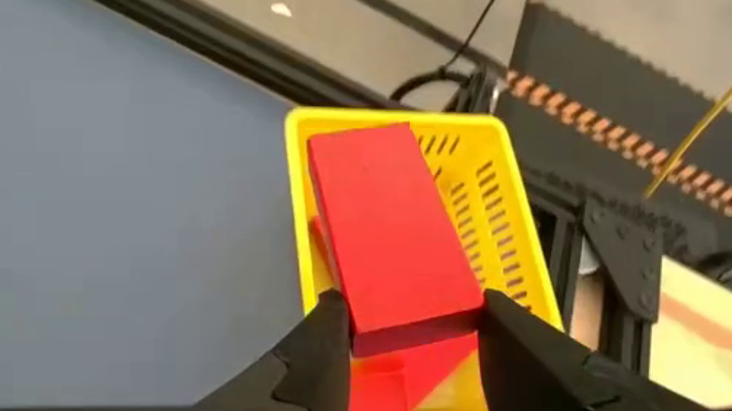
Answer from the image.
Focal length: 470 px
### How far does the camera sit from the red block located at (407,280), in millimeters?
about 105mm

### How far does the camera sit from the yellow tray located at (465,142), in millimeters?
about 248mm

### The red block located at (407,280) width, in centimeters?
about 2.9cm

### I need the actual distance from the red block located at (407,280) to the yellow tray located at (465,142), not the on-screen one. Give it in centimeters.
about 16.1cm

